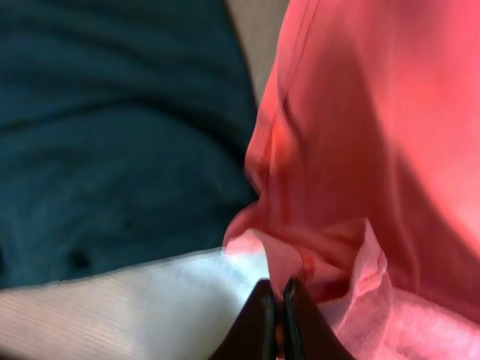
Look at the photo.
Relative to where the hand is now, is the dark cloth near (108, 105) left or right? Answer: Left
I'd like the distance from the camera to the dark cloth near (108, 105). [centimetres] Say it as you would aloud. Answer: Twenty-two centimetres
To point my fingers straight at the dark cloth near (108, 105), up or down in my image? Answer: Up
